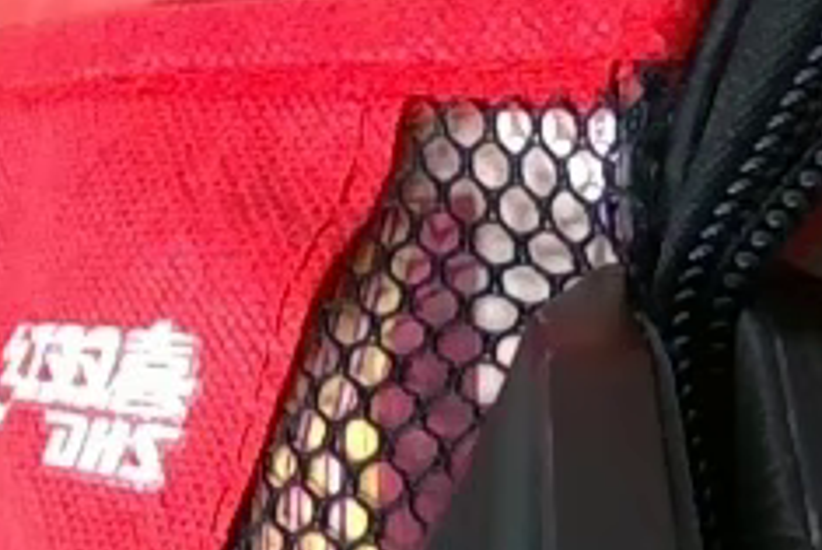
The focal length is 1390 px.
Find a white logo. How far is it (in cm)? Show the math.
Position in the image: (117, 394)
Opposite edges: (66, 466), (105, 328)
Apparent span = √((105 − 66)² + (466 − 328)²) = 143 px
True span ≈ 1.4 cm
Distance = focal length × true span / apparent span = 1390 × 1.4 / 143 = 13.6 cm
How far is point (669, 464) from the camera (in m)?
0.07
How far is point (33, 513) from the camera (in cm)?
13.3
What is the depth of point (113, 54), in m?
0.14
